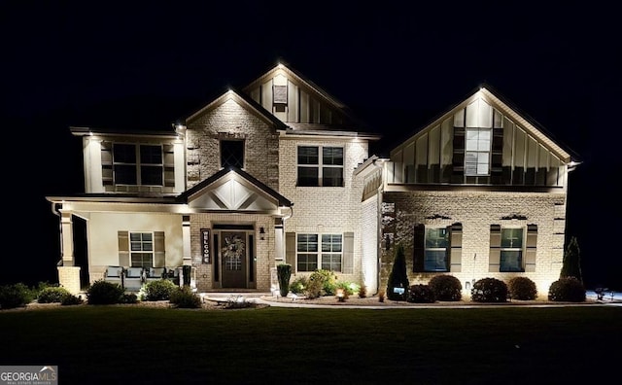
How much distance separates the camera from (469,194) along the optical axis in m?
13.9

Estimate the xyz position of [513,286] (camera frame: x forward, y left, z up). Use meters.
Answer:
(13.55, -7.46, -3.45)

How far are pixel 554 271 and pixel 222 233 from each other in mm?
13069

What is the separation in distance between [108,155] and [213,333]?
32.4ft

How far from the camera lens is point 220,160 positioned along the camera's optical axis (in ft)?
49.5

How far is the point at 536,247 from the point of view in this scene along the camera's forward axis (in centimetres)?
1407

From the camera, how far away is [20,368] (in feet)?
20.7

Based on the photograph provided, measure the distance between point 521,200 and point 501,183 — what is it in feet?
3.57

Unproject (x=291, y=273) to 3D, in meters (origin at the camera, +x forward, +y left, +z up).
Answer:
(14.80, 0.80, -3.26)

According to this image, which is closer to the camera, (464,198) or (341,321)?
(341,321)

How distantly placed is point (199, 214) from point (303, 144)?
16.8 feet

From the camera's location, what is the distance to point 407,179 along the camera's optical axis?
45.0 feet

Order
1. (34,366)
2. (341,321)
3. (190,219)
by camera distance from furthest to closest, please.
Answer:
(190,219) → (341,321) → (34,366)

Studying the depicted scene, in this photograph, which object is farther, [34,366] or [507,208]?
[507,208]

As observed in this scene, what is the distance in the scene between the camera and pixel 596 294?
49.1 ft

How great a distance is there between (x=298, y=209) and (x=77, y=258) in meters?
10.6

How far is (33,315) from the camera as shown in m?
10.2

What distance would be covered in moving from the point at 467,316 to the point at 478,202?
5090 mm

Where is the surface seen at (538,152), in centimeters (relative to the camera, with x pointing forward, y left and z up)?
(1393, -863, 153)

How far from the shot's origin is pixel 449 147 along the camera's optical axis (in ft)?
45.0

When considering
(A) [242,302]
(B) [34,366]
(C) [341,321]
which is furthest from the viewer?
(A) [242,302]

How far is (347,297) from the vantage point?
43.8 feet
